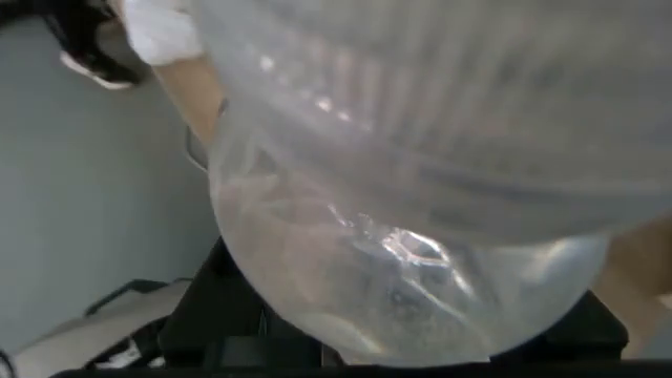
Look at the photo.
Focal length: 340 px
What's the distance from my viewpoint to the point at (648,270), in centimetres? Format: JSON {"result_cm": 42.0}
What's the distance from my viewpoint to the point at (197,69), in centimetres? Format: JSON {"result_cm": 54.6}
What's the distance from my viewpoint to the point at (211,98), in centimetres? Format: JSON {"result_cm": 52.3}
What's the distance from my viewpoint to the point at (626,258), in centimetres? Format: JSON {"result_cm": 42.5}
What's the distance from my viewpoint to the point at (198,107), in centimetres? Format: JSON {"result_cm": 51.4}
